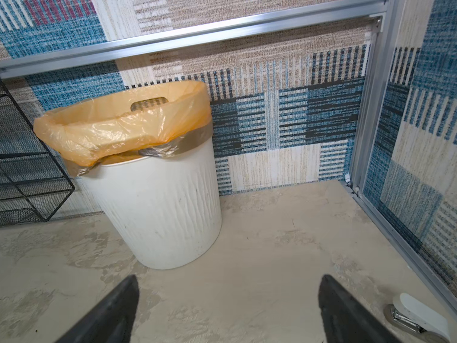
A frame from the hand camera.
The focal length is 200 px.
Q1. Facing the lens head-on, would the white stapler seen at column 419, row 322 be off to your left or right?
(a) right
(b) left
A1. (b) left

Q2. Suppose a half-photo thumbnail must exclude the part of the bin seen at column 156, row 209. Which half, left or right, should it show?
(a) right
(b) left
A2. (a) right

